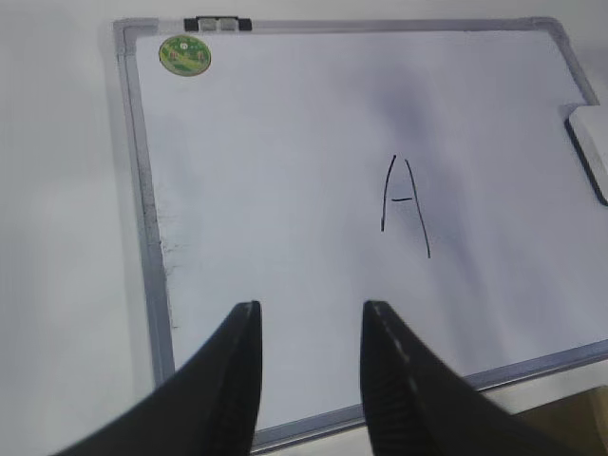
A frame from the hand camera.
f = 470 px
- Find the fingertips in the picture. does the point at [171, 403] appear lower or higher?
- lower
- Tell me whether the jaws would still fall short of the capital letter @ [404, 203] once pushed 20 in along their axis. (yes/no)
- no
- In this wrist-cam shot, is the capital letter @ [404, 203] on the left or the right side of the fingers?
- right
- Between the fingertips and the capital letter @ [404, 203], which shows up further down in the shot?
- the fingertips
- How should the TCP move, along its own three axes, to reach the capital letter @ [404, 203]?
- right: 4.1 in; down: 3.9 in; forward: 15.0 in
